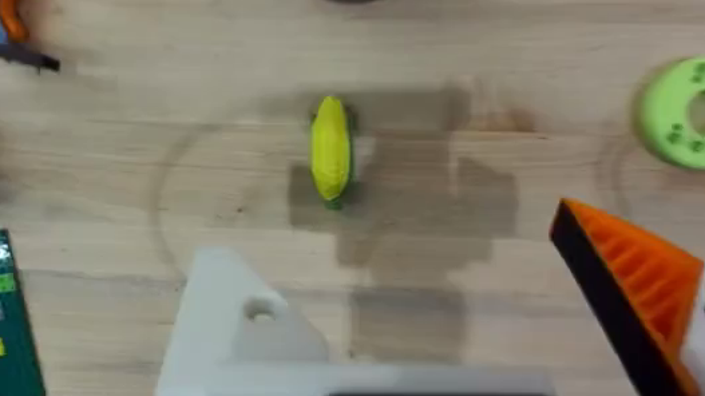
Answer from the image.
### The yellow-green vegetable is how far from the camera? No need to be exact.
391 mm

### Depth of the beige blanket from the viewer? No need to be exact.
The camera can't see the beige blanket from here.

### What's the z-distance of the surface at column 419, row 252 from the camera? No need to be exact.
429 mm

